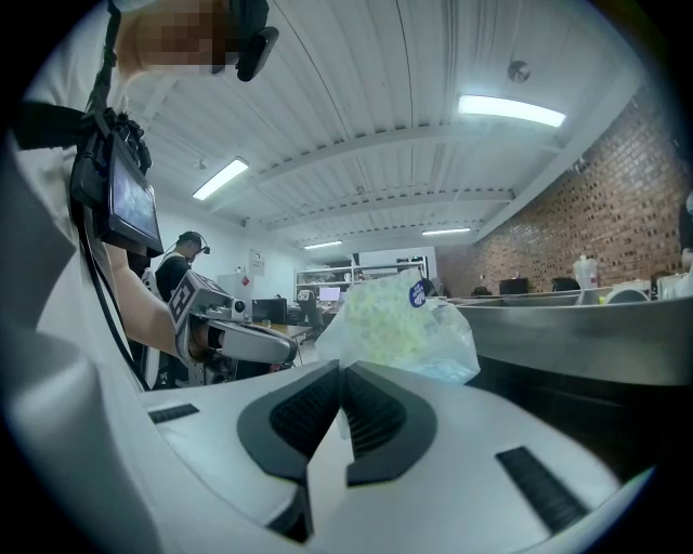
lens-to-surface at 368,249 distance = 4.1 m
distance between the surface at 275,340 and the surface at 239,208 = 3.6 m
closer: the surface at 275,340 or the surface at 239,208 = The surface at 275,340
